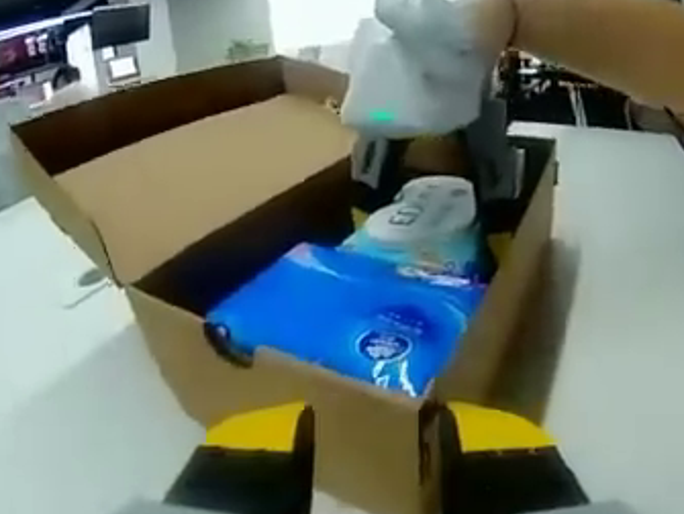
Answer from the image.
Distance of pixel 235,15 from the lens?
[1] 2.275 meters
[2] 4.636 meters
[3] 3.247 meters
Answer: [2] 4.636 meters
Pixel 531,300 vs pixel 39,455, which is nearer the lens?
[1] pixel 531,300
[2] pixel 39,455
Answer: [2] pixel 39,455
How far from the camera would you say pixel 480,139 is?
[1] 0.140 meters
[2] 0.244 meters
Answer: [2] 0.244 meters
